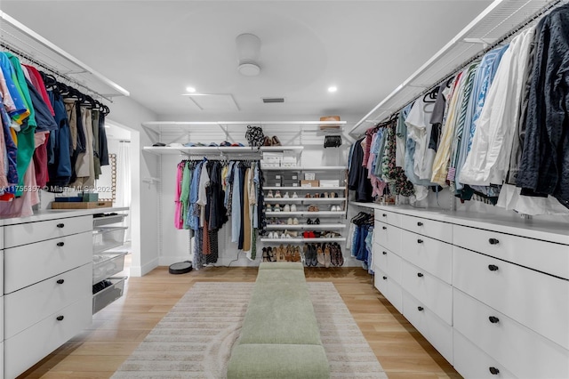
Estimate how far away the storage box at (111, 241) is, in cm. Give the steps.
Opposite edges: (92, 240), (124, 240)
Real size: about 30.8 cm
Size in the image = 124 - 92 = 32 px
Focal length: about 230 px
Depth = focal length * real size / size in the image = 230 * 30.8 / 32 = 221.4 cm
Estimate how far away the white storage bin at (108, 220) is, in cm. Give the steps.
Opposite edges: (93, 221), (125, 220)
Real size: about 30.6 cm
Size in the image = sqrt((125 - 93)^2 + (221 - 220)^2) = 32 px
Depth = focal length * real size / size in the image = 230 * 30.6 / 32 = 219.9 cm
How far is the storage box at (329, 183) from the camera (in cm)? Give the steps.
Opposite edges: (319, 183), (339, 183)
Real size: about 29.8 cm
Size in the image = 339 - 319 = 20 px
Depth = focal length * real size / size in the image = 230 * 29.8 / 20 = 342.7 cm
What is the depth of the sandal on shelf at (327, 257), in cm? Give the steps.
Opposite edges: (326, 244), (327, 267)
Real size: about 34.0 cm
Size in the image = sqrt((327 - 326)^2 + (267 - 244)^2) = 23 px
Depth = focal length * real size / size in the image = 230 * 34.0 / 23 = 340.0 cm
